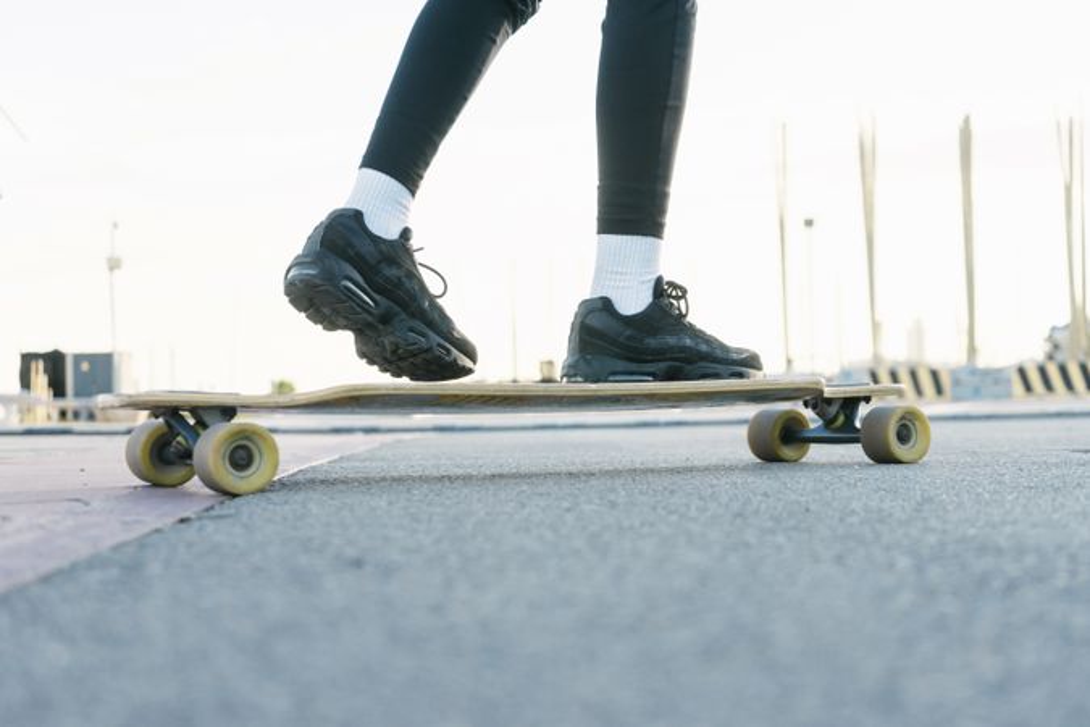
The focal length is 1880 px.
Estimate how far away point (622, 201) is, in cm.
239.0
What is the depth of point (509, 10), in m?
2.337
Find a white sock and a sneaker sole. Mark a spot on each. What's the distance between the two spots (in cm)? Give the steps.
White sock: at (627, 270), depth ≈ 239.2 cm
Sneaker sole: at (646, 370), depth ≈ 237.2 cm
Gap in the image plane ≈ 12.9 cm
Depth gap = 239.2 − 237.2 = 2.0 cm
Straight-line distance = √(gap in the image plane² + depth gap²) = √(12.9² + 2.0²) = 13.1 cm
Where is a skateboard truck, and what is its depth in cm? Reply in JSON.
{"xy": [842, 427], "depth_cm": 261.5}
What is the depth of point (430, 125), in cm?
229.6
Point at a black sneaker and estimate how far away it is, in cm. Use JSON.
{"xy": [649, 343], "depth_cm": 238.4}
